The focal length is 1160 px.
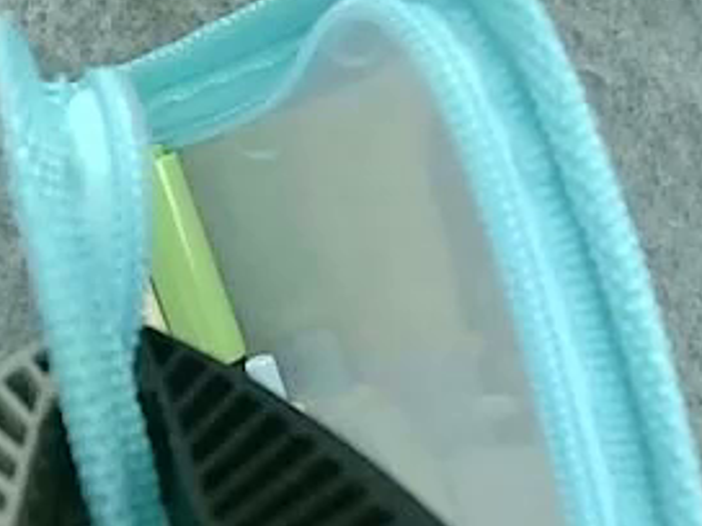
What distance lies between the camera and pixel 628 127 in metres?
0.26

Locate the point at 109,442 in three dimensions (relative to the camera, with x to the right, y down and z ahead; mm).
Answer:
(-24, 18, 117)

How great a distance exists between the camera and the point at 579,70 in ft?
0.83

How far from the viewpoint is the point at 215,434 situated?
0.381ft

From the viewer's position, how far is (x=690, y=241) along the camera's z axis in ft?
0.86

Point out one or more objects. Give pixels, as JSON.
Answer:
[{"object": "green pen", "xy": [189, 264]}]

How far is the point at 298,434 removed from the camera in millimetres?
112

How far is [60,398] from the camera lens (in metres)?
0.12

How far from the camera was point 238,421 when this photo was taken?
4.67 inches

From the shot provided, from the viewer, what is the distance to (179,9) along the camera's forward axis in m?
0.21
